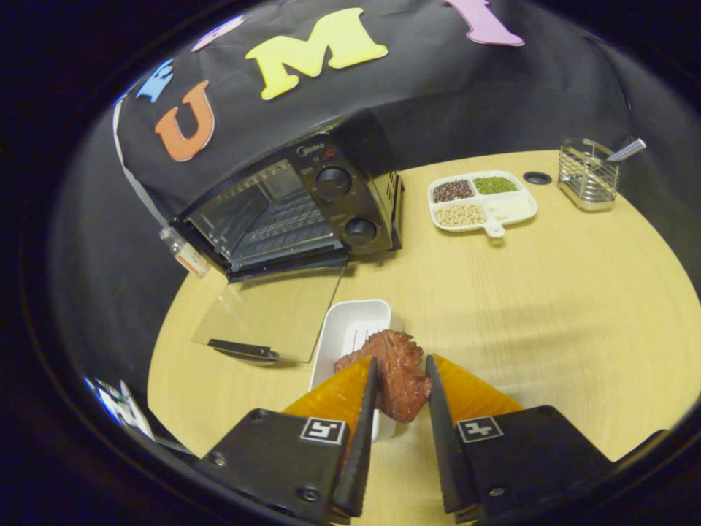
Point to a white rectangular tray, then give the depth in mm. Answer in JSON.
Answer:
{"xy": [352, 329], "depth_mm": 246}

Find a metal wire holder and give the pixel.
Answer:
[588, 175]

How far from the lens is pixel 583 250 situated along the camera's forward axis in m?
0.18

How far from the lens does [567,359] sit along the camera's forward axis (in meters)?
0.12

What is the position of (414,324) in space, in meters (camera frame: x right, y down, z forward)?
(0.065, 0.074, 0.232)

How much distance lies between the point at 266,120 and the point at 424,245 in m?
0.61

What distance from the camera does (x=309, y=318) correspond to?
31.0 cm

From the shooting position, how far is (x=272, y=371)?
0.875 feet

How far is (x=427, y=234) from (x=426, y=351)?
7.84 inches

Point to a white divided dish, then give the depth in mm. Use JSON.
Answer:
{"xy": [512, 210], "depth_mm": 270}

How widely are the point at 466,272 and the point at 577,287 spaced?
0.455ft

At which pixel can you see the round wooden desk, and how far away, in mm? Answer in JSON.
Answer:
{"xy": [549, 307], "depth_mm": 166}

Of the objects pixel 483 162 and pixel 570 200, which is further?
pixel 483 162

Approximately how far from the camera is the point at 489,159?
16.11 inches

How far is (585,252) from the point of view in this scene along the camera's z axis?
0.584 feet

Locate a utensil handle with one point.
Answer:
[626,150]

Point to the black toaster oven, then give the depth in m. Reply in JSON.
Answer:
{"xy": [293, 208], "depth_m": 0.494}

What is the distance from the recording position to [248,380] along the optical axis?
0.884ft

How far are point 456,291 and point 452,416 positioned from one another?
0.19 metres

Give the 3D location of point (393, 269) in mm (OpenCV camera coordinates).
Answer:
(57, 11, 310)

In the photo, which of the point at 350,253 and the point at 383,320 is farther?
the point at 350,253

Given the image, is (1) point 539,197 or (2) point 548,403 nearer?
(2) point 548,403

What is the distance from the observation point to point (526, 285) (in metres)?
0.20
